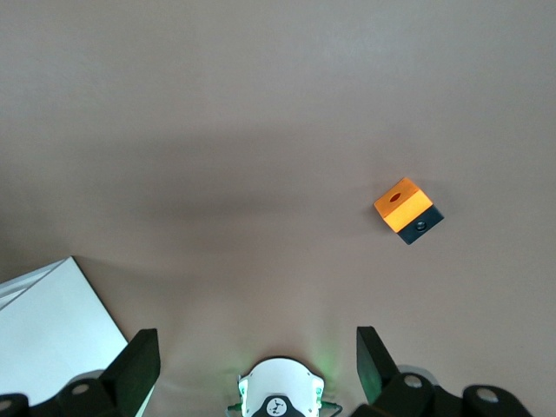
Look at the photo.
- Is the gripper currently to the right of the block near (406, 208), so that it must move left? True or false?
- false
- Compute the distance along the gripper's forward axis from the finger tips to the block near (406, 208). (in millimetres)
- approximately 356 millimetres
